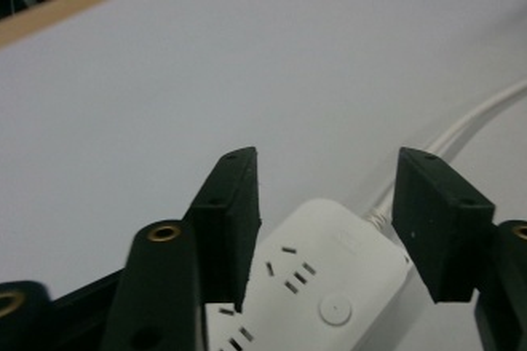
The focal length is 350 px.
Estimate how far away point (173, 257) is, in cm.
6.8
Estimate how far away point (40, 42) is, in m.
0.36
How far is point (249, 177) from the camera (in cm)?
9.7
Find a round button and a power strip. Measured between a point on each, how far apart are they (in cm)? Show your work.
Round button: at (334, 305), depth ≈ 16.0 cm
Power strip: at (328, 276), depth ≈ 16.8 cm
Offset in the image plane ≈ 1.1 cm
Depth offset = 16.8 - 16.0 = 0.8 cm
Distance = sqrt(offset in the image plane^2 + depth offset^2) = sqrt(1.1^2 + 0.8^2) = 1.4 cm
